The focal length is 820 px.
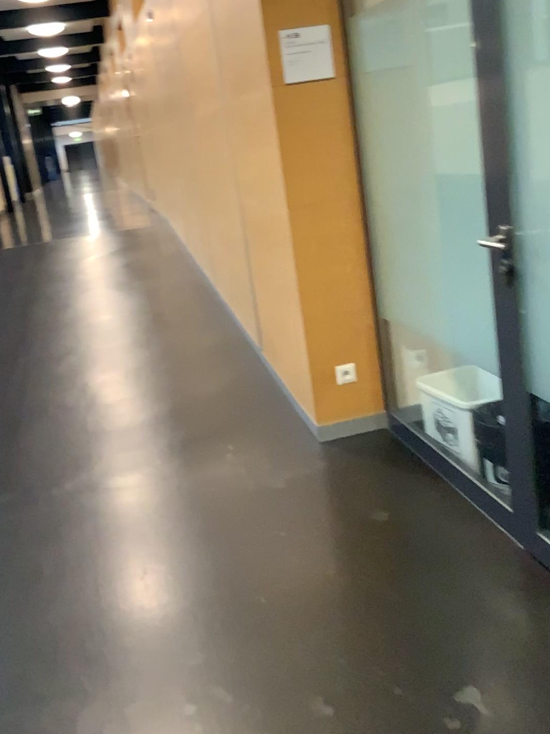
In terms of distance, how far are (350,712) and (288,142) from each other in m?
2.19

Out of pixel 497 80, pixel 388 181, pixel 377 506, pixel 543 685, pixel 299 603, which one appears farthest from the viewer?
pixel 388 181

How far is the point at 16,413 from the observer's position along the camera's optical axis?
14.8ft

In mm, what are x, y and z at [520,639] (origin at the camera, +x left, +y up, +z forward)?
(-649, -716, 2233)

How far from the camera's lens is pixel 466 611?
238cm

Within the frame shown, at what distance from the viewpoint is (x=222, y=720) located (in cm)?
209

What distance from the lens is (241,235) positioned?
4574 mm

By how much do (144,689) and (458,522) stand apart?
47.6 inches

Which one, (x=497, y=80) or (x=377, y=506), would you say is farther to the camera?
(x=377, y=506)

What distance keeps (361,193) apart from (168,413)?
1.55 meters

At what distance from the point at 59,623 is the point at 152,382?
88.0 inches

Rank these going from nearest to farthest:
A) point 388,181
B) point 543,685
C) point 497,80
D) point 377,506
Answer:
point 543,685, point 497,80, point 377,506, point 388,181

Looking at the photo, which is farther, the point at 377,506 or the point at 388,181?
the point at 388,181

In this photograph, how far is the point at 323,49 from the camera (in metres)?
3.29

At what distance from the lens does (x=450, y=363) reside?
122 inches

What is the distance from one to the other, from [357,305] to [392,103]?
87cm

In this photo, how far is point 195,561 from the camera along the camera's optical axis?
2.85 meters

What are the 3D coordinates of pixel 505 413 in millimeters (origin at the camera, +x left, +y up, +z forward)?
(-710, -144, 2563)

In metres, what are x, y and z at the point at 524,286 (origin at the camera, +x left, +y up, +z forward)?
(-0.71, 0.23, 2.33)

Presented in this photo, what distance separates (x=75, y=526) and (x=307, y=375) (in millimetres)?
1189

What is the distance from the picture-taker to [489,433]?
2848 millimetres

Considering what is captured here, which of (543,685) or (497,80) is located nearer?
(543,685)

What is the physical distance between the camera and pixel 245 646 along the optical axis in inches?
92.8
